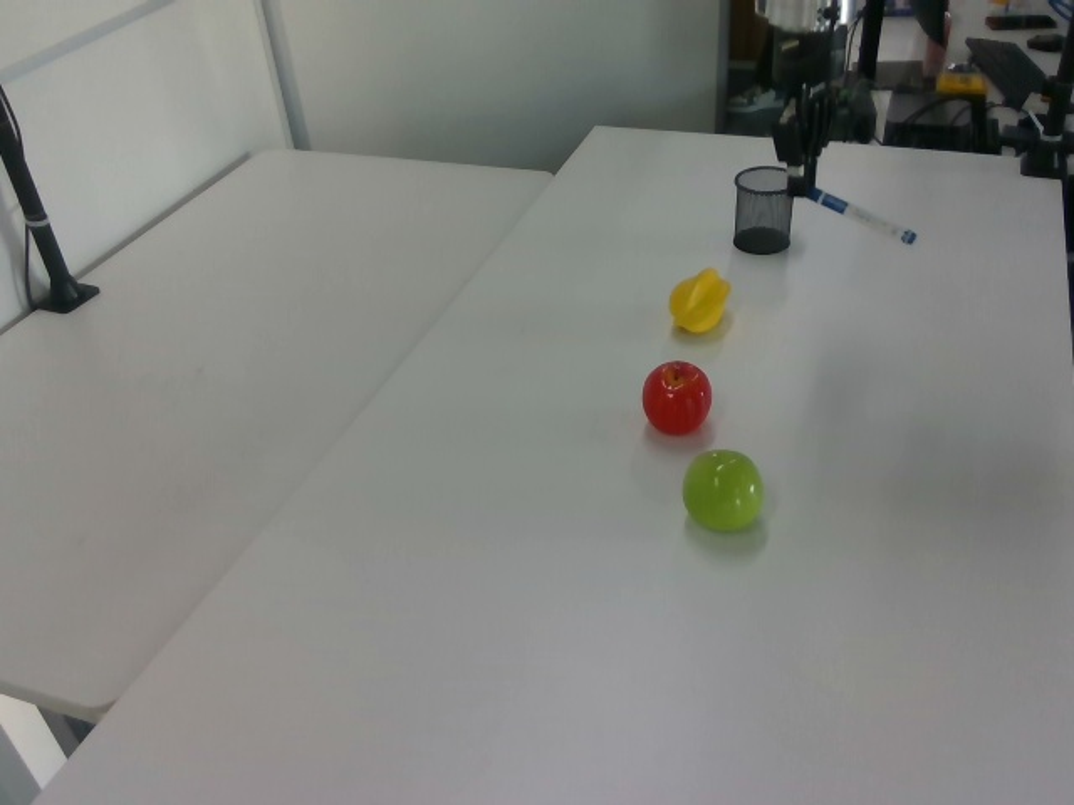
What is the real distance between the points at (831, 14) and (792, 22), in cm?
3.9
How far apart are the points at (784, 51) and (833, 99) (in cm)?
11.3
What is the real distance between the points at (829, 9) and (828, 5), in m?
0.004
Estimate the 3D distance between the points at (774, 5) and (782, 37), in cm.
3.4
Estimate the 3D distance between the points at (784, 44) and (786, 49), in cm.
0.5
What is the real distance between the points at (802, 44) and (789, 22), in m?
0.027
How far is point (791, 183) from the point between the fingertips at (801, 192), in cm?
2.8
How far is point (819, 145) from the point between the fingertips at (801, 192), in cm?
5.5
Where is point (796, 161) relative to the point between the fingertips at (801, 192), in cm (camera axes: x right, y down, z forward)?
-2.0, -2.1, -5.5
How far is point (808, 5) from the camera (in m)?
1.029
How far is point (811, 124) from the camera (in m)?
1.102
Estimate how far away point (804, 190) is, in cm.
114.4
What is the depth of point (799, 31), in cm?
105.5
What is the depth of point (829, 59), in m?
1.060
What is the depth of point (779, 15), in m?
1.052
